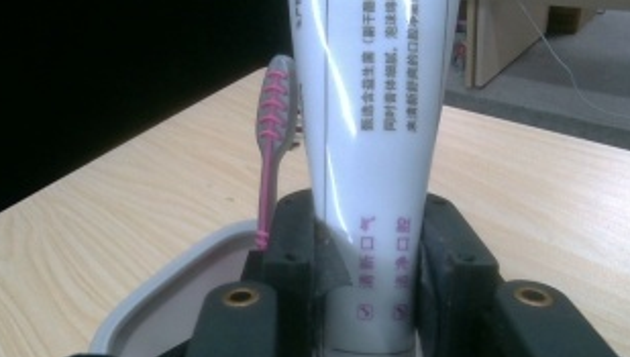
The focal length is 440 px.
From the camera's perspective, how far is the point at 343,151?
8.3 centimetres

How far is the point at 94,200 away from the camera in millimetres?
399

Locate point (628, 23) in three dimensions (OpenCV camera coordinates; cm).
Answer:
(131.2, -64.7, 185.0)

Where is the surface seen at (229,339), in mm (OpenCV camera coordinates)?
(-12, 22, 60)

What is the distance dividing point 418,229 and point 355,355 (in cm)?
2.8

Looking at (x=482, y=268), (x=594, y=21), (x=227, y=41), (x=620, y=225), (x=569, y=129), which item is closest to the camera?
(x=482, y=268)

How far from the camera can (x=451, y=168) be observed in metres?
0.346

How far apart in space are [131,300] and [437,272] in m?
0.108

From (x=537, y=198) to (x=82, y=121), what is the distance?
1.558 feet

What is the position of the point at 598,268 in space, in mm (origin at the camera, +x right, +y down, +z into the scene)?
(164, 52, 251)

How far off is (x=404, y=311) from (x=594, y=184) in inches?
11.16

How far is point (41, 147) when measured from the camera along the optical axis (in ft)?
1.612

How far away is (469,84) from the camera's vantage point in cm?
166.2

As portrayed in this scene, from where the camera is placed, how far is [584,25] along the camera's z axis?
1.908 m

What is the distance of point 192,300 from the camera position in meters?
0.159

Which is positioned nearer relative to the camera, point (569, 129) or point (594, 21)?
point (569, 129)

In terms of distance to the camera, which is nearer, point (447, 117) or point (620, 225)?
point (620, 225)

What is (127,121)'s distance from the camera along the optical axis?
546mm

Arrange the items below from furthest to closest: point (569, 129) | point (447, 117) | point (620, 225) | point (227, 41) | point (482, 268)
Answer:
1. point (569, 129)
2. point (227, 41)
3. point (447, 117)
4. point (620, 225)
5. point (482, 268)

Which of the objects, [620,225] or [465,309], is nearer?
[465,309]

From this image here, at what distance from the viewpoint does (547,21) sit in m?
1.914

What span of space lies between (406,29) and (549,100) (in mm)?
1646

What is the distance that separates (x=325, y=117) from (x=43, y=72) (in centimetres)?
49.5
